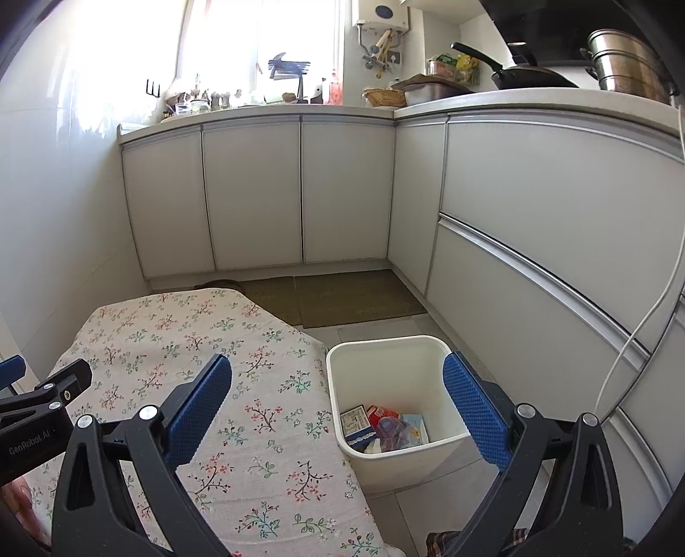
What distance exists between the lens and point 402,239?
107.7cm

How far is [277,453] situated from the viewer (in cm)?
27.3

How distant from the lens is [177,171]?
0.866 meters

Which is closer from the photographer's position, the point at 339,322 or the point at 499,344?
the point at 499,344

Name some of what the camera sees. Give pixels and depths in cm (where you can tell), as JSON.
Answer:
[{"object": "cluttered counter", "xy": [300, 103]}, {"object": "white cable", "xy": [629, 340]}, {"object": "white plastic bin", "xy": [422, 452], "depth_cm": 28.2}, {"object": "floral cloth", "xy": [240, 411], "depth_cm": 32.4}]

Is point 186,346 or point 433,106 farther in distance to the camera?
point 433,106

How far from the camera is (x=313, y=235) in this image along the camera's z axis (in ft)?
3.742

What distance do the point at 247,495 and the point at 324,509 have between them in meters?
0.089

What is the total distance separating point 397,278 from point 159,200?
115.1cm

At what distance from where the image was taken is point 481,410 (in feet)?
0.236

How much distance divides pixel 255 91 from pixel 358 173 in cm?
95.9

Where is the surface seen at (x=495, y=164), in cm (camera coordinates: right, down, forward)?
(38.1, -28.7, 50.7)

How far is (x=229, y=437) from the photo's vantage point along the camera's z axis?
0.938ft

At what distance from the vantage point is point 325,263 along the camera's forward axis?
1.232m

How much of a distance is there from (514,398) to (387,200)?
0.935m

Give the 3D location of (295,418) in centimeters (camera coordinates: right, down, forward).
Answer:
(-5.6, 18.2, 32.1)

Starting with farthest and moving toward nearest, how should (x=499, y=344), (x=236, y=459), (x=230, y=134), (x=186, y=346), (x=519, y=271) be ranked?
(x=230, y=134) > (x=499, y=344) > (x=519, y=271) > (x=186, y=346) > (x=236, y=459)

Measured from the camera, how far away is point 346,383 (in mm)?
478
